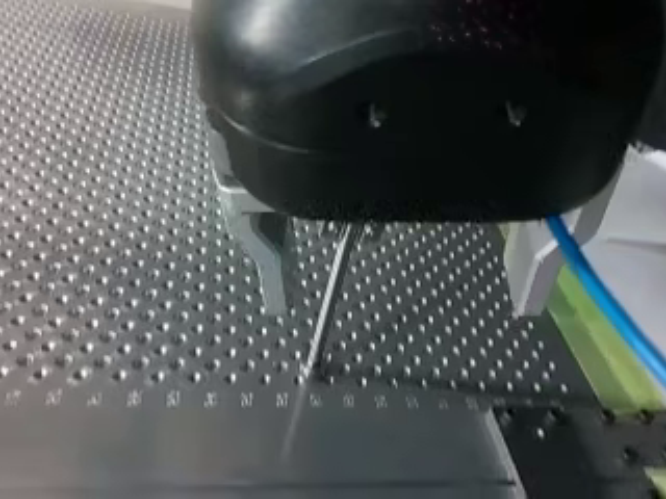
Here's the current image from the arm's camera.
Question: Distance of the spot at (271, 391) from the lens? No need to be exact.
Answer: Approximately 37cm.

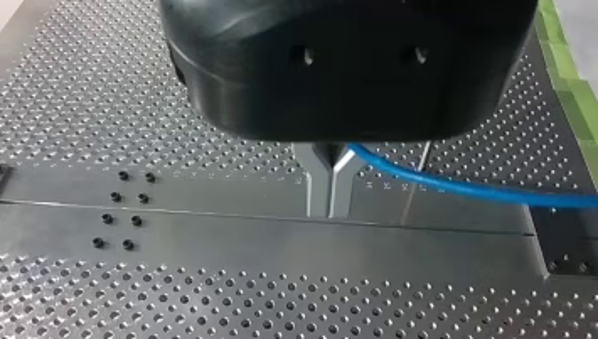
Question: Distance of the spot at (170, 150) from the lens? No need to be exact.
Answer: Approximately 60cm.

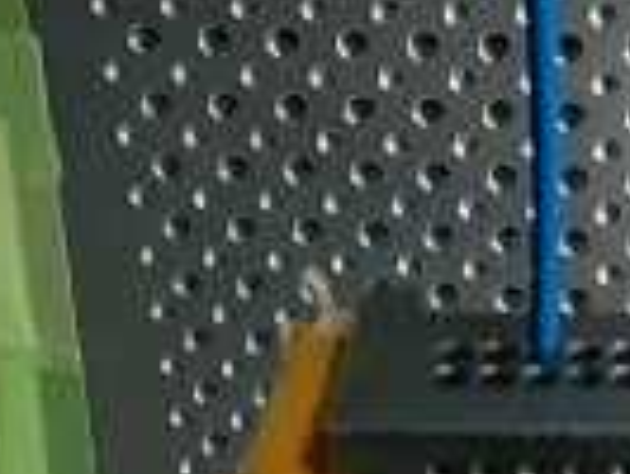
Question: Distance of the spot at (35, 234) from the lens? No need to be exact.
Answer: Approximately 46cm.

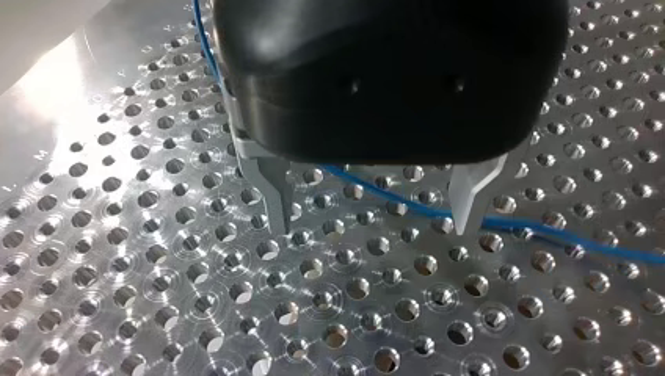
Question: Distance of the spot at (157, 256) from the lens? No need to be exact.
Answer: Approximately 19cm.

